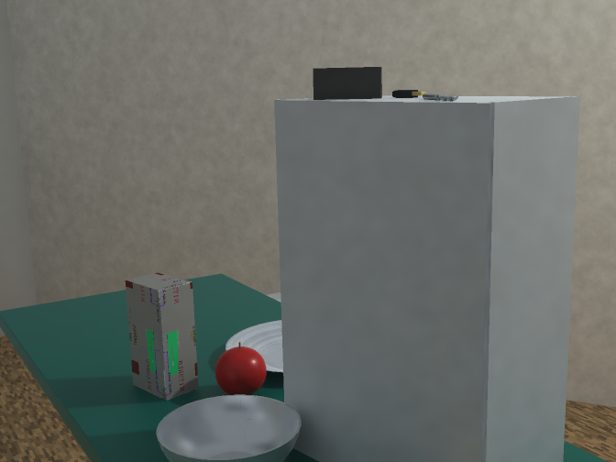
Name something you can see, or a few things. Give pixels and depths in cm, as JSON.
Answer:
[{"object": "block", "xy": [347, 82], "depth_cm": 85.6}, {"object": "box", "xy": [162, 335], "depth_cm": 109.2}]

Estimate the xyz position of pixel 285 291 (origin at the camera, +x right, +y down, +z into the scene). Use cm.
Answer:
(-2.7, 7.3, 92.3)

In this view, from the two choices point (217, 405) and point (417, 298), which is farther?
point (217, 405)

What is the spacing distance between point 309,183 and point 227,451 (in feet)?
1.17

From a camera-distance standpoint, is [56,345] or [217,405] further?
[56,345]

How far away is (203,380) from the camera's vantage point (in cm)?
118.3

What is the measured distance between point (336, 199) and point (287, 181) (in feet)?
0.28

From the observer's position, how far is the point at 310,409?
923 millimetres

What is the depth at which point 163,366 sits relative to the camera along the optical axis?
3.616ft

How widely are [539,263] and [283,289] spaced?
12.37 inches

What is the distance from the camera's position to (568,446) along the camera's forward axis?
945 millimetres

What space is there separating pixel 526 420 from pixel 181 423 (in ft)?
1.39

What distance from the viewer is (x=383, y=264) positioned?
0.79 metres

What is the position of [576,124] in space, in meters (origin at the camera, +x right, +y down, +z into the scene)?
(0.273, -0.109, 0.769)

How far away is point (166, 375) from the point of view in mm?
1105

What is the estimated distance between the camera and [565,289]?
0.80 meters

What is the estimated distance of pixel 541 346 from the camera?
0.78 metres

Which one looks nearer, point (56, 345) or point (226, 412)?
point (226, 412)
